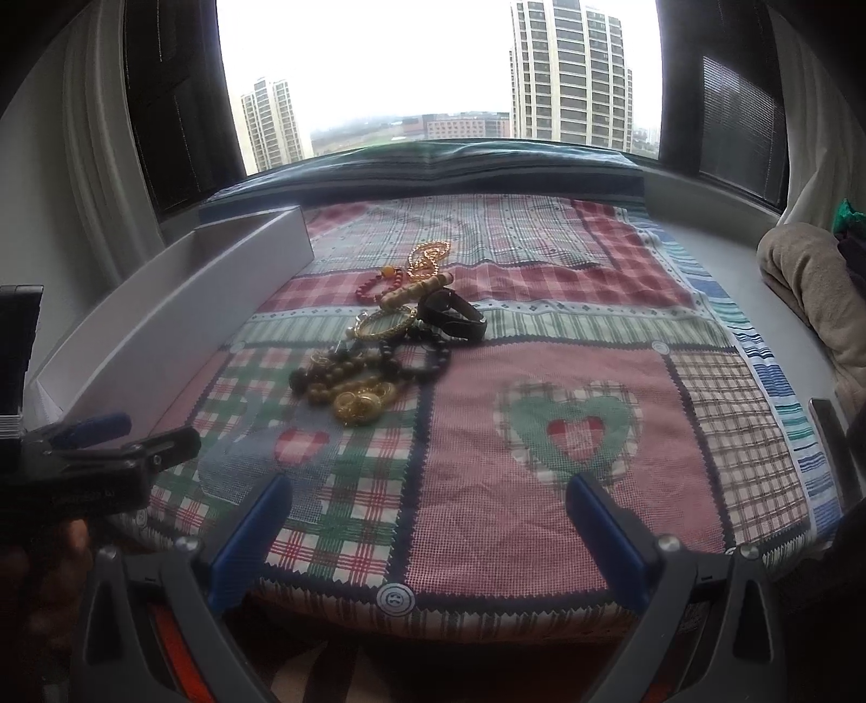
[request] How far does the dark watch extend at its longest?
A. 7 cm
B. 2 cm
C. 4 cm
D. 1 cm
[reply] A
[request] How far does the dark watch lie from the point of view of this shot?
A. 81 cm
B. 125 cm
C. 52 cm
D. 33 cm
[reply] D
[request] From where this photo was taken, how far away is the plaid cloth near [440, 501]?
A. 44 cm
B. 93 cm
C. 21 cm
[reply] C
